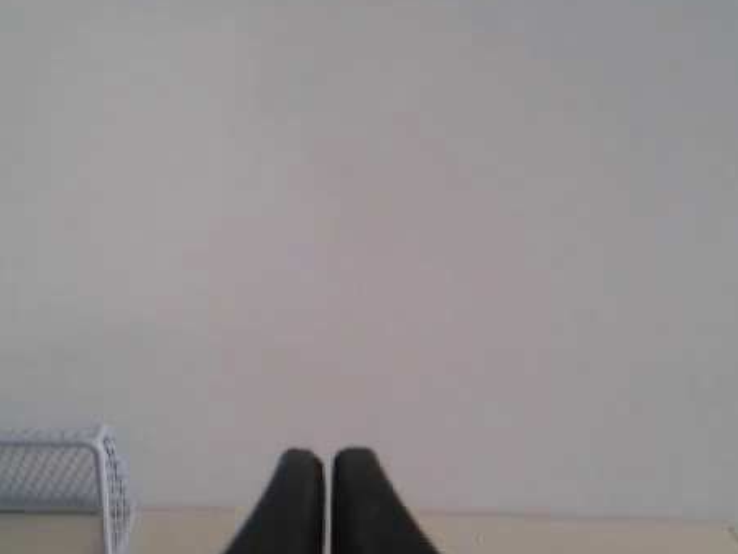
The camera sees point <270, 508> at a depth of 9 centimeters.
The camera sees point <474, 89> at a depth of 60 centimeters.
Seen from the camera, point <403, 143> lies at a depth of 61 centimeters.
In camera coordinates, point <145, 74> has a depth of 59 centimeters.
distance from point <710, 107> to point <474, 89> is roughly 17 centimeters
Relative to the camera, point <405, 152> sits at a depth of 62 centimeters.
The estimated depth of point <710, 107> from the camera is 61 centimeters.
